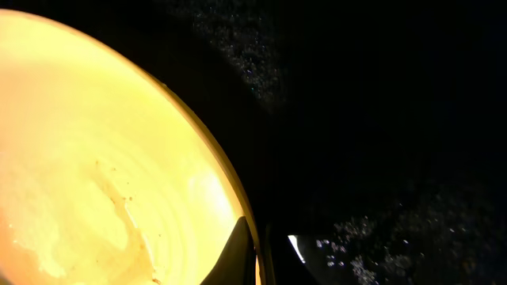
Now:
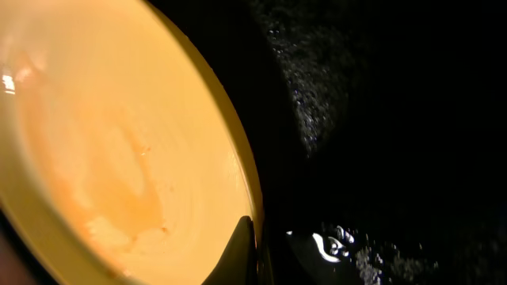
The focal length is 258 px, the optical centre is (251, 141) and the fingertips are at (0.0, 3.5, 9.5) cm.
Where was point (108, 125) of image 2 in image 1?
[82, 181]
